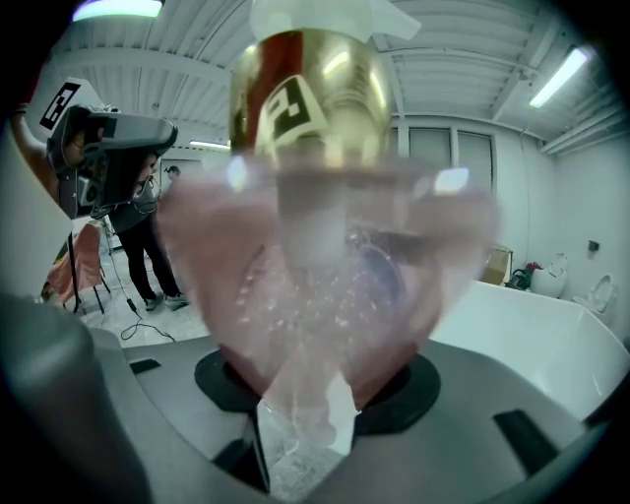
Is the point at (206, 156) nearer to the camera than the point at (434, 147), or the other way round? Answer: point at (434, 147)
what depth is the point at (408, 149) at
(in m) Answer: 2.40
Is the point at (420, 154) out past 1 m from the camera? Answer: yes
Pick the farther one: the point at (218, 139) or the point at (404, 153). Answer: point at (218, 139)
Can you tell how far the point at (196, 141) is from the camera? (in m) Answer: 2.95
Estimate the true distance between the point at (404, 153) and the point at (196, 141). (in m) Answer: 5.31
